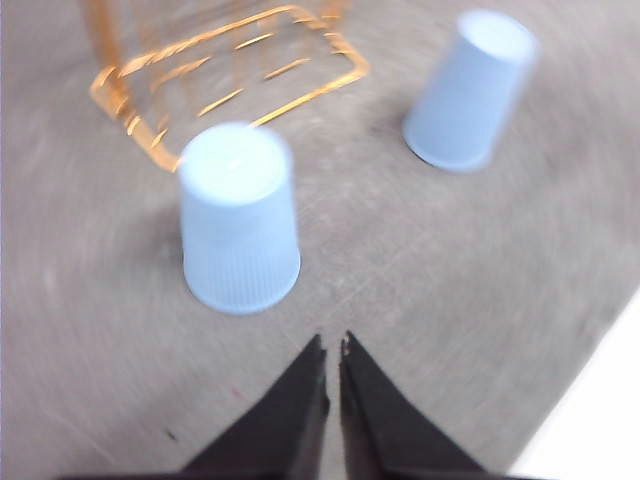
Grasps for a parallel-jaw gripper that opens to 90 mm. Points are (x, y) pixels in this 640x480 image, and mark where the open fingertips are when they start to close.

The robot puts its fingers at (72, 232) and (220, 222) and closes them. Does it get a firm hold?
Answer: No

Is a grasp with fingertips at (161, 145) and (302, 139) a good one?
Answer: No

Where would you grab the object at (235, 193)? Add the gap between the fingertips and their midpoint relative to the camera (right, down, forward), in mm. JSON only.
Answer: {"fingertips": [[163, 214], [308, 202]], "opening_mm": 84, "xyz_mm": [-56, -18, 268]}

